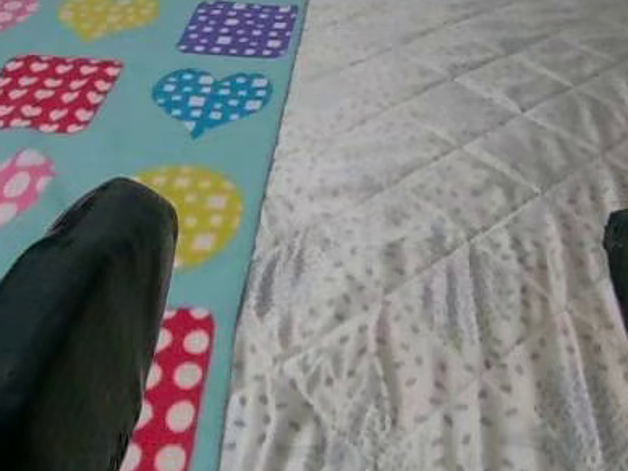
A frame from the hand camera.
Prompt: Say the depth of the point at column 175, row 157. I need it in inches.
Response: Depth: 24.6 in.

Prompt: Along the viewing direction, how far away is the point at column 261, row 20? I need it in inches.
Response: Roughly 32.5 in from the viewpoint.

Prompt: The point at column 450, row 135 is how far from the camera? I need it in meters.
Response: About 0.659 m from the camera.

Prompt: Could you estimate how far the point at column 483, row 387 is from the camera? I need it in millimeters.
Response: That's 453 mm.

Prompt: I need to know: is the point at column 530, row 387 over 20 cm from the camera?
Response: yep

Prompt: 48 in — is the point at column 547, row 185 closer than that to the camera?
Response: yep

